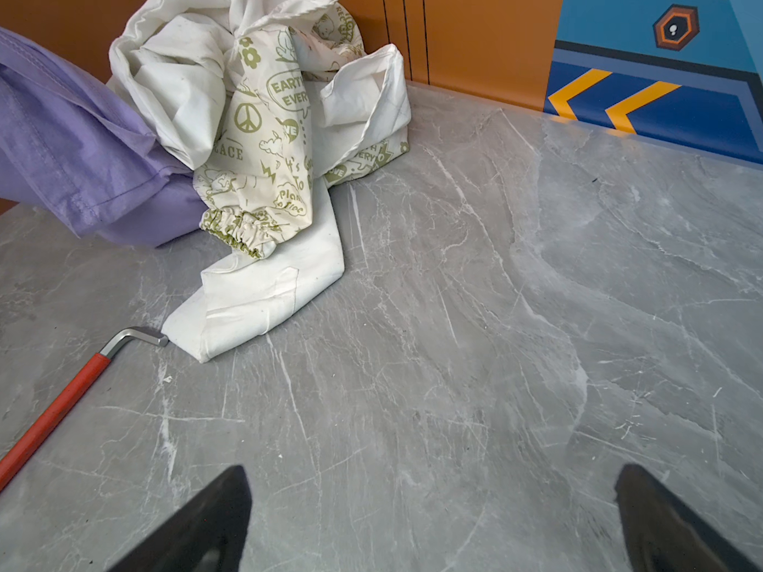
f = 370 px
If this photo were flipped left-to-right, on which side would the cloth at (43, 135) appear, left or right?
right
Which way should the gripper move sideways to bump into the red-handled hex key at (14, 454), right or left, from the camera's view?
left
Nudging the red-handled hex key at (14, 454) so it sits nearer the image's vertical centre line means moving it which way, right or left?
right
